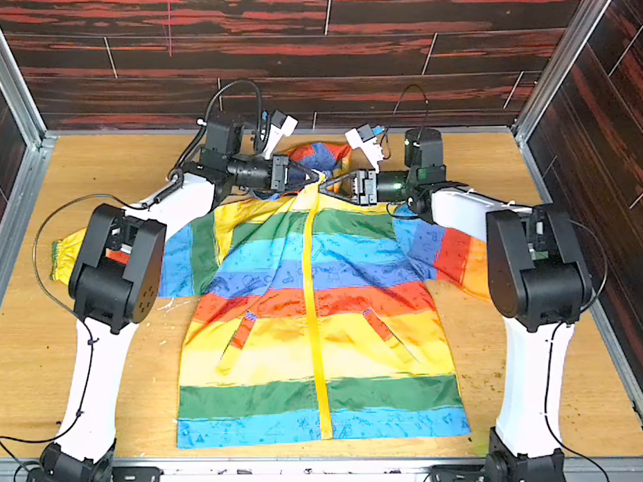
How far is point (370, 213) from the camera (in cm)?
102.0
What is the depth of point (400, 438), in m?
0.80
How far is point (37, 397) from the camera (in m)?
0.85
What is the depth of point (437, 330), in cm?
90.7
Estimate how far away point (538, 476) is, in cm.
65.2
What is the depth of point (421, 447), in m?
0.80
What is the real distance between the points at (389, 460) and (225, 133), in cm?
57.6
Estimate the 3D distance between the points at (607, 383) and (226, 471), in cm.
65.3
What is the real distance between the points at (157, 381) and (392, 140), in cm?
58.3
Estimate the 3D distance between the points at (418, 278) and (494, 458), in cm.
34.4
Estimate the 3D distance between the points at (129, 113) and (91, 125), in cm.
9.8
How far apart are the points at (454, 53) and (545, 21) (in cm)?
18.1
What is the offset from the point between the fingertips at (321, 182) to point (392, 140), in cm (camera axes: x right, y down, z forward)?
12.4, -7.4, -1.2
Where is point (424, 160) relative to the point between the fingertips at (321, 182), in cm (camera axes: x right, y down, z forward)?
16.1, -3.7, -7.2
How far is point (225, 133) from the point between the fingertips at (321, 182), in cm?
21.1
